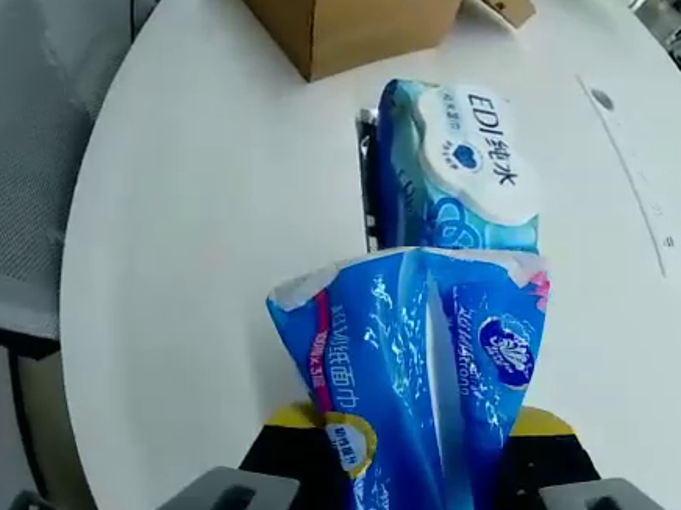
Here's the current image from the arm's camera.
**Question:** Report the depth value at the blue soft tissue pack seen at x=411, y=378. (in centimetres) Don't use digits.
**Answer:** Seven centimetres

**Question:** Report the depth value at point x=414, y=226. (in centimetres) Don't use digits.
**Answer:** Seventeen centimetres

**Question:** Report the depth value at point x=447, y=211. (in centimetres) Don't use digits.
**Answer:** Sixteen centimetres

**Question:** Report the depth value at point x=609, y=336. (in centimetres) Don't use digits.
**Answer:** Twenty centimetres

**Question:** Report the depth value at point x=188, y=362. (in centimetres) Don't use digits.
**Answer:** Nineteen centimetres

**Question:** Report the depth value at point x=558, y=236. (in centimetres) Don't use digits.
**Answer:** Twenty-three centimetres

